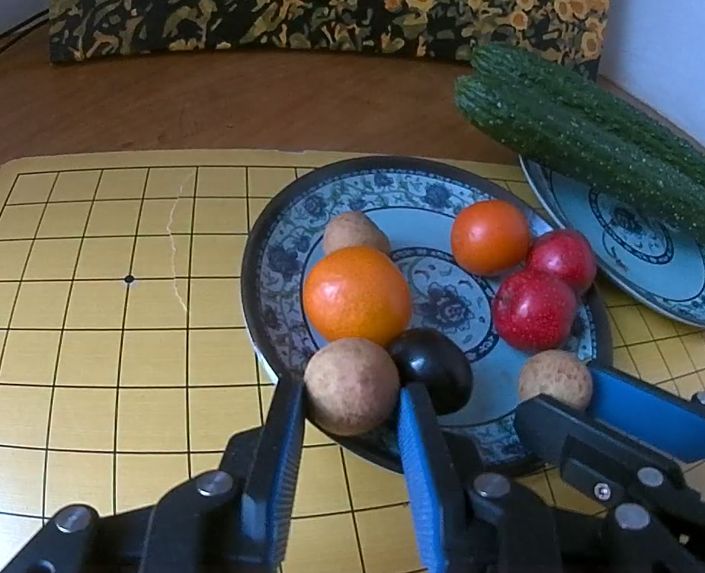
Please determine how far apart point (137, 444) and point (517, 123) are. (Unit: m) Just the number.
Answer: 0.211
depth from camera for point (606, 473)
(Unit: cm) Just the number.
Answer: 9.9
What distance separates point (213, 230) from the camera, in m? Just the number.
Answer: 0.186
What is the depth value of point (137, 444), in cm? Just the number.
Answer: 12.7
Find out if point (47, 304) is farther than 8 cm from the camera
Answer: yes
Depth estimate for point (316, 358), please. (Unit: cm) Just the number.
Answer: 12.0
